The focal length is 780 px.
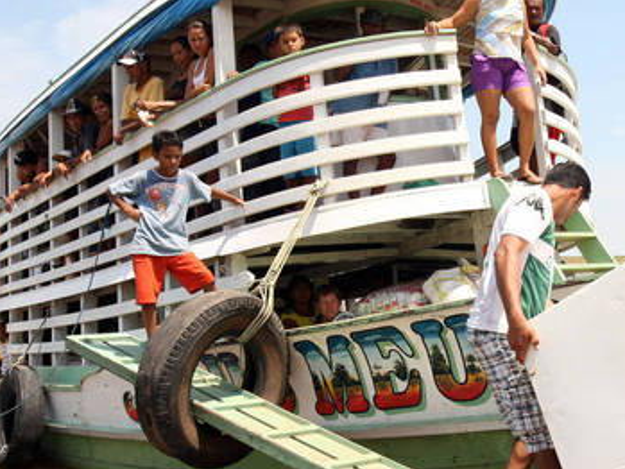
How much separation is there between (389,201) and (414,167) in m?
0.31

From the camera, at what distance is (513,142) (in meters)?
6.79

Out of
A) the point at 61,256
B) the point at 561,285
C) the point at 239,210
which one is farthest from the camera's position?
the point at 61,256

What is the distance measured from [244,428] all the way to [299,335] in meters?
0.82

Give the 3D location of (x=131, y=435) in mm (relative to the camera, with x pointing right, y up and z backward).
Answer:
(-1426, -1626, -6786)

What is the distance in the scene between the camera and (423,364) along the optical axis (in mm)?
4423

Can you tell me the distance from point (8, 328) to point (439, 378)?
743 cm

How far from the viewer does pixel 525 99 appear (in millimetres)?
5359

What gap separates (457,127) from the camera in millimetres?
5395

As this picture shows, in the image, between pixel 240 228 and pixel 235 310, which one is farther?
pixel 240 228

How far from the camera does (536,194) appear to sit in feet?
10.6

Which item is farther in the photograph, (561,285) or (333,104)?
(333,104)

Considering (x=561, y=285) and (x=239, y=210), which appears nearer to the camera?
(x=561, y=285)

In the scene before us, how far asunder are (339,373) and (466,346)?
1.11m

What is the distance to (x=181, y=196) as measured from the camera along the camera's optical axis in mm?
5998

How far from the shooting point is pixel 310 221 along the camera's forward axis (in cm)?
547

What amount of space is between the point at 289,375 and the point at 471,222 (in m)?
1.68

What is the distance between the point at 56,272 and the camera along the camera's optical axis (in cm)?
863

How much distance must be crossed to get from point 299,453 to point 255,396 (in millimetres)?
959

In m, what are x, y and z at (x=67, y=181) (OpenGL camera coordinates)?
(-2.44, 0.55, -8.51)

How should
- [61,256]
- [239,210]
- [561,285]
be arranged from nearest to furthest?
[561,285]
[239,210]
[61,256]

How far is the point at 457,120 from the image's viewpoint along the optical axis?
17.8 feet

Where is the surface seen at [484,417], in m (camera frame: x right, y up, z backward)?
(0.93, -1.00, -4.18)
